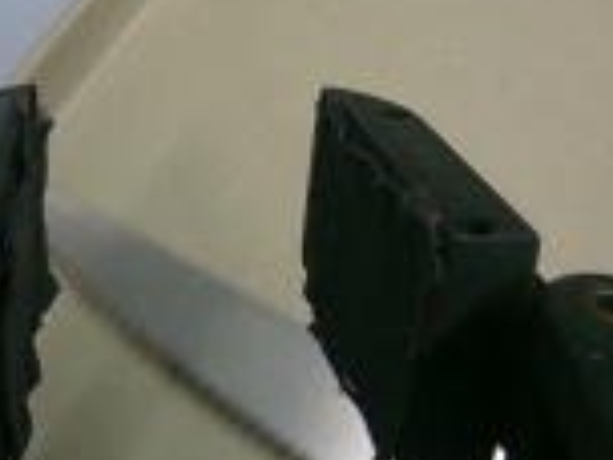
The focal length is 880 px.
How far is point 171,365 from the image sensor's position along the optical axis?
15.2cm

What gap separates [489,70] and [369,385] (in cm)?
11.9

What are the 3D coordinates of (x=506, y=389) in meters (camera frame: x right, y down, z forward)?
(0.017, 0.014, 0.085)

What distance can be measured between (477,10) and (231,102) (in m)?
0.062

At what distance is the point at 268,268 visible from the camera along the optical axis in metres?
0.165

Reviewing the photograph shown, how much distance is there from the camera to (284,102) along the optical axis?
0.180 metres

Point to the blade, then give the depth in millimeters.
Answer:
(211,385), 153 millimeters

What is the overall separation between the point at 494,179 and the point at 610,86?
3.8 centimetres

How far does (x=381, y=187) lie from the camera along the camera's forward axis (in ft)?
0.293

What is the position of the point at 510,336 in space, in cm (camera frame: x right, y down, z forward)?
(1.7, 0.9, 8.3)

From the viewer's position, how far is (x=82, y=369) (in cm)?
14.7

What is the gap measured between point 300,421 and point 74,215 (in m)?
0.053

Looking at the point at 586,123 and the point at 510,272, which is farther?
the point at 586,123

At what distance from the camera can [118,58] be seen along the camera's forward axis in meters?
0.173

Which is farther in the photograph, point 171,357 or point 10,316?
point 171,357

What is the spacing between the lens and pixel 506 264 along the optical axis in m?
0.080

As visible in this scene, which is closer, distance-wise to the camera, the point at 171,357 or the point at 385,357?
the point at 385,357

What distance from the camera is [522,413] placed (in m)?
0.082
